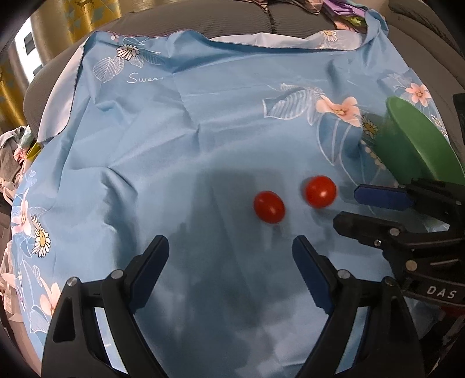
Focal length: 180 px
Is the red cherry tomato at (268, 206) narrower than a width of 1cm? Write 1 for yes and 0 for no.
0
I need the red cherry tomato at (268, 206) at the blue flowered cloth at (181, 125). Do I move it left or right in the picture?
Left
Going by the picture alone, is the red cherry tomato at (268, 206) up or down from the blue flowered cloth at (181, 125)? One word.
Down
